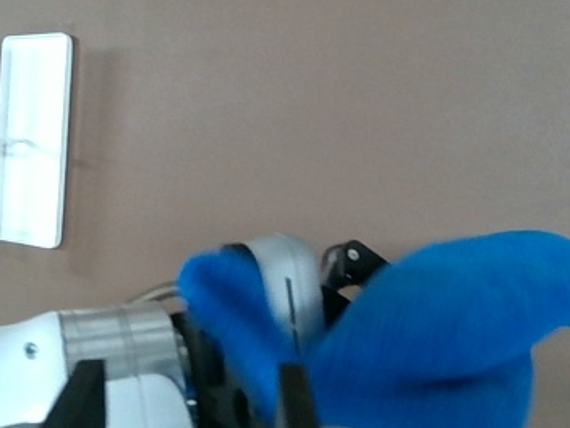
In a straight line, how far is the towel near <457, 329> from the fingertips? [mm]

111

